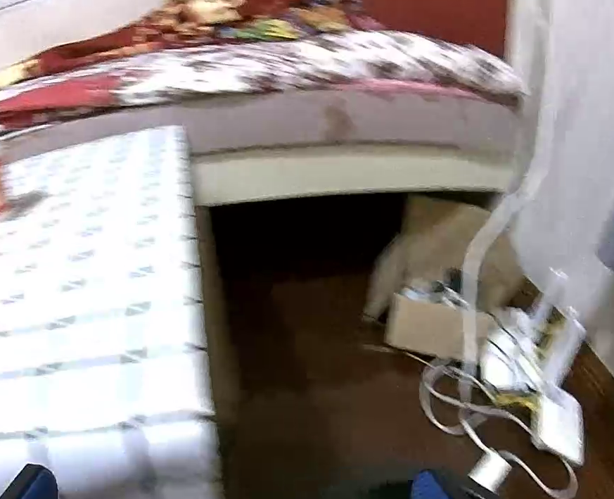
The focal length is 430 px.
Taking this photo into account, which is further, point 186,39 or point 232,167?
point 186,39

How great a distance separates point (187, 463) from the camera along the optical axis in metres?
0.16

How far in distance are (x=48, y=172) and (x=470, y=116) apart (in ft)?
2.44

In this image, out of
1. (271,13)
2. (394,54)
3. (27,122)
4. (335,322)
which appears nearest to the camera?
(27,122)

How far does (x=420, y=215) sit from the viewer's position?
0.97m

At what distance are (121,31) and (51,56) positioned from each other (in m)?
0.31

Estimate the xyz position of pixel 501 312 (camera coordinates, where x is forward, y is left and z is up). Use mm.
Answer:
(906, -443, -120)

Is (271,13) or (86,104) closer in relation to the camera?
(86,104)

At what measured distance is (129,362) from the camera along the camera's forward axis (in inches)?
7.20

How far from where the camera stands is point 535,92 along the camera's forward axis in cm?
81.8

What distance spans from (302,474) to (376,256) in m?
0.66

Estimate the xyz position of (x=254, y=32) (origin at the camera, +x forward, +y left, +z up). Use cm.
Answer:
(129.3, 13.6, 72.1)

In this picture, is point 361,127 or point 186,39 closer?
point 361,127

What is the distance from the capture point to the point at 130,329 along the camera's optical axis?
8.01 inches

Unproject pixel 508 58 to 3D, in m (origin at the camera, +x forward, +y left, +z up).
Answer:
(0.822, -0.452, 0.439)

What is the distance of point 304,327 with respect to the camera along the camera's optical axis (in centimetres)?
87.6

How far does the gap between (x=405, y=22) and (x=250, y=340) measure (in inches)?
41.02

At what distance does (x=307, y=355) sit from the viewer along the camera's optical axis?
803mm

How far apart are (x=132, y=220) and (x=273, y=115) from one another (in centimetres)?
44.1

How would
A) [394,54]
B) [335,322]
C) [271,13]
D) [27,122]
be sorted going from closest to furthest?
[27,122], [394,54], [335,322], [271,13]

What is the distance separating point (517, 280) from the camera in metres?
0.74

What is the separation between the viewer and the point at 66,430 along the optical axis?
0.15 m

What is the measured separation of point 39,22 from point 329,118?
1753mm
